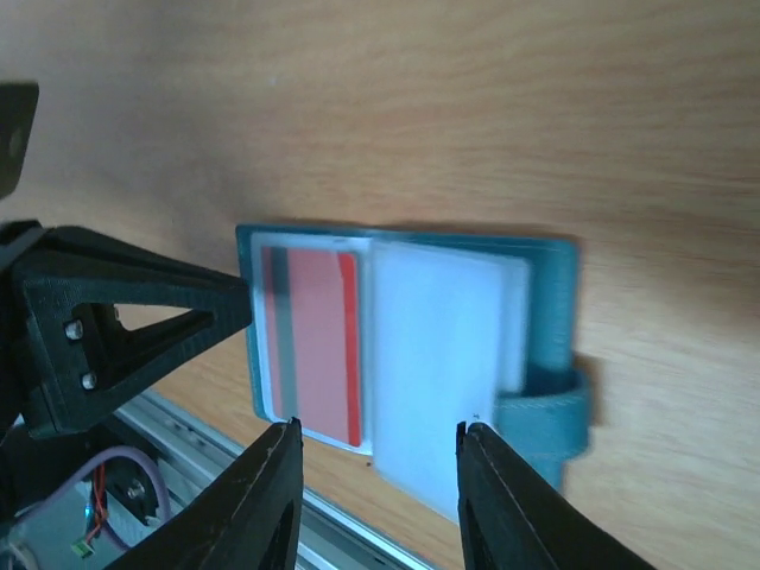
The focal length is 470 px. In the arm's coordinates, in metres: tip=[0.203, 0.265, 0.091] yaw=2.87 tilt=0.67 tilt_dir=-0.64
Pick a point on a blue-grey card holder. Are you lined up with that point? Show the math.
Blue-grey card holder: at (544, 420)
Spot straight below the gripper: (500, 356)
Offset right in the picture ~ 0.014 m
Offset up in the picture ~ -0.018 m
Picture right, in the arm's axes = (cos(yaw), sin(yaw)) = (cos(2.87), sin(2.87)) = (-0.963, 0.268)
Picture up, in the arm's axes = (-sin(yaw), cos(yaw)) = (-0.268, -0.963)
Move = offset right * picture right + offset up * picture up = 0.014 * (-0.963, 0.268) + (-0.018) * (-0.268, -0.963) = (-0.009, 0.021) m
Goal = tip + move = (0.203, 0.265) + (-0.009, 0.021) = (0.194, 0.286) m
Distance to move = sqrt((-0.009)**2 + 0.021**2) = 0.023 m
Lined up (within 0.02 m)? 0.023 >= 0.02, so no
